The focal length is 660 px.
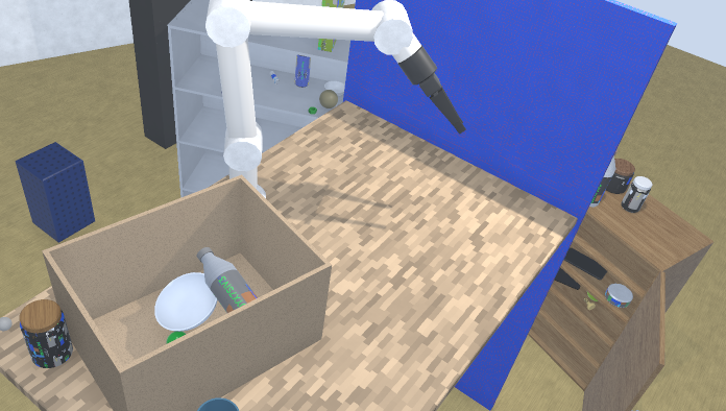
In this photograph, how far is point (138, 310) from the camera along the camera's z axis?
131.7 cm

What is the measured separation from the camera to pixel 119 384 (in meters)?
1.00

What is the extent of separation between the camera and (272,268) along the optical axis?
136.6 cm

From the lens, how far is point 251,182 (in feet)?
4.98

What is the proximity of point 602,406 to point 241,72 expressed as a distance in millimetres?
1594

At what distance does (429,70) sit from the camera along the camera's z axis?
4.685ft

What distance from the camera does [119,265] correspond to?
1.25 metres

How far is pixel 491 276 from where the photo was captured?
152.1 centimetres

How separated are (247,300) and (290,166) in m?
0.60

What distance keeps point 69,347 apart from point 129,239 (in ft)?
0.74

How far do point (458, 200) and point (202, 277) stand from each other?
2.345 ft

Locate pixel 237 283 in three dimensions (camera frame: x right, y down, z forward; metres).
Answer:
(-0.234, 0.145, 1.219)

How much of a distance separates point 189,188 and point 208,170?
0.14 meters

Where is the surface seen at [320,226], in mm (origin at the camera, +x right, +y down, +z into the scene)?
(-102, 51, 1573)

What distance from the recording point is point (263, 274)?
141.6cm

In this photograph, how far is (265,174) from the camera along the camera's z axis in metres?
1.69

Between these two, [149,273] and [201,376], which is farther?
[149,273]

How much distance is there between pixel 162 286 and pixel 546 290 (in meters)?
1.09

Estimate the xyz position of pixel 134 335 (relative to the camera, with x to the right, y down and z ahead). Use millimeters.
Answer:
(-447, 253, 1272)
